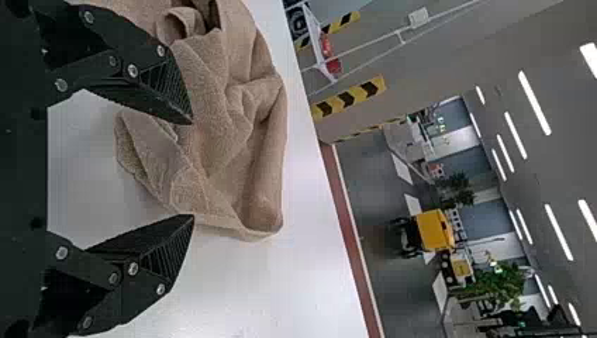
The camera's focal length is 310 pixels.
Question: Which one is deeper in the image, the spot at (306, 128) or the towel @ (224, 134)?
Answer: the spot at (306, 128)

Question: Depth estimate for the spot at (206, 37), please. Measure in centimetres. Round it.
Answer: 31 cm

Question: From where the camera stands, is the spot at (445, 247) or the spot at (69, 152) closer?
Answer: the spot at (69, 152)

Question: Between the spot at (217, 251) and the spot at (435, 102), what's closest to the camera?
Answer: the spot at (217, 251)

Question: Depth estimate for the spot at (375, 16), please. Measure in centimetres. Round it.
Answer: 231 cm

